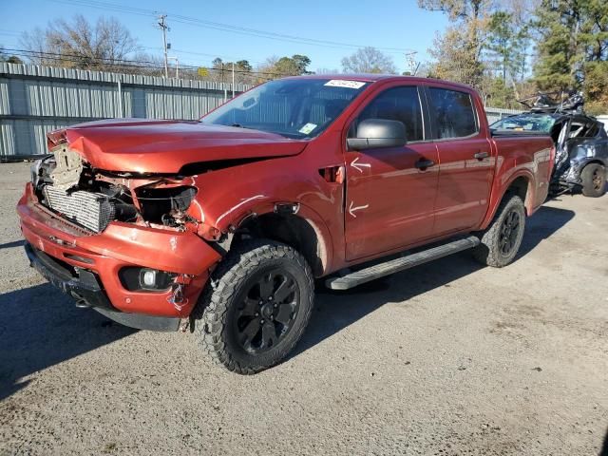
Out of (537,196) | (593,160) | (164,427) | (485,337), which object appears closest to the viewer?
(164,427)

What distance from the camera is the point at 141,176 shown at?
8.79 ft

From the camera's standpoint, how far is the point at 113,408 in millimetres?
2760

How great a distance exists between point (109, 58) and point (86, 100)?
30.2 metres

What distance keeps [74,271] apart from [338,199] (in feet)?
5.72

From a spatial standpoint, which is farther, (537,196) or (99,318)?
(537,196)

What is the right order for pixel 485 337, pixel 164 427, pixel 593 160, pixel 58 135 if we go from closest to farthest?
pixel 164 427, pixel 58 135, pixel 485 337, pixel 593 160

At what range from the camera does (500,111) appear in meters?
27.4

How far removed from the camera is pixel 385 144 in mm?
3359

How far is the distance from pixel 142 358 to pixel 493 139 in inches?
157

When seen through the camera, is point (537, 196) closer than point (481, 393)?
No

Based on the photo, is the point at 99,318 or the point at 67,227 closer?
the point at 67,227

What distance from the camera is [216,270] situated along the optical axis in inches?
114

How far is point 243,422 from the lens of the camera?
8.88 ft

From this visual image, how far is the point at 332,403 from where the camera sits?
2924mm

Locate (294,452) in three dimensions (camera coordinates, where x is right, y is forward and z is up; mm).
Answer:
(-51, 2486, -1149)

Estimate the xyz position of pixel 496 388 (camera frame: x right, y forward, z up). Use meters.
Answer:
(1.25, 3.16, -1.04)

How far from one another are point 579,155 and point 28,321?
1098 cm

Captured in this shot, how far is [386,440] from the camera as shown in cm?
260

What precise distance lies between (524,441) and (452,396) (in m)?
0.49

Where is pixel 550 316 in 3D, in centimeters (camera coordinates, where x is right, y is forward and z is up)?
(222, 438, -80)

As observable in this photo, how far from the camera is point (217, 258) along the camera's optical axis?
2.75m

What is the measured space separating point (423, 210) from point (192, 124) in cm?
204
